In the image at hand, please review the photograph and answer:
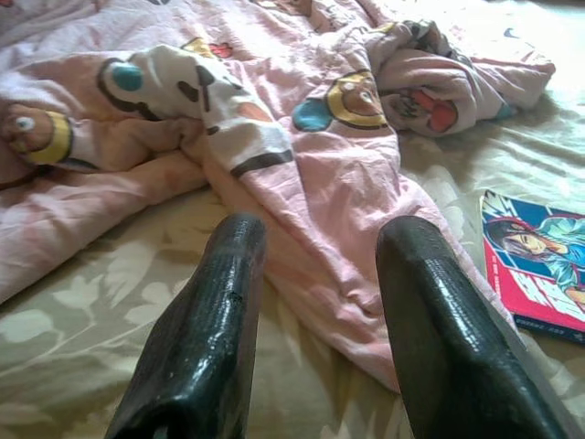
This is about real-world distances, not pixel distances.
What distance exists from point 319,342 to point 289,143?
15.8 centimetres

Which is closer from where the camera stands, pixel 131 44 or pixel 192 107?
pixel 192 107

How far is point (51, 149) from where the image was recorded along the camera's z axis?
11.30 inches

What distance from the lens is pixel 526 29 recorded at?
70.6 cm

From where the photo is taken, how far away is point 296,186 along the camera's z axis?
282 mm

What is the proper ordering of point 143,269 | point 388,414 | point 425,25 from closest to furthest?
point 388,414
point 143,269
point 425,25

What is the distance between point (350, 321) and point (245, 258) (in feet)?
0.597

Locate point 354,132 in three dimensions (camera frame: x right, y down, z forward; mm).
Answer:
(53, -81, 323)

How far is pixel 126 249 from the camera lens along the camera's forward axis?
292mm

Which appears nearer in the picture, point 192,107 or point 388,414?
point 388,414

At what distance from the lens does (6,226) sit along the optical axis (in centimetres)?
26.0

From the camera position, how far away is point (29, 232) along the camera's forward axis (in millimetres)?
260

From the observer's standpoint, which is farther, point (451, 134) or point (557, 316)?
point (451, 134)

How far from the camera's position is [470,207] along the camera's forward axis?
343 mm

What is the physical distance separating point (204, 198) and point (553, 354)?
0.300 metres

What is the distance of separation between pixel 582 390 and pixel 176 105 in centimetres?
36.8

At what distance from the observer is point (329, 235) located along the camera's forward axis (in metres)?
0.281

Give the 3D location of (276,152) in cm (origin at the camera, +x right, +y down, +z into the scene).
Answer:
(-1.3, -5.5, 28.3)

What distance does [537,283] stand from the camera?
0.285 m

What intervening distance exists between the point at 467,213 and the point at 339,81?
0.559 ft

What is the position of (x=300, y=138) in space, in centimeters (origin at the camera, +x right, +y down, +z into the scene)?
(0.6, -7.5, 32.4)

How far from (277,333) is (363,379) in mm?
64

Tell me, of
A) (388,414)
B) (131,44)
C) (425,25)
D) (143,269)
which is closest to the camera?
(388,414)
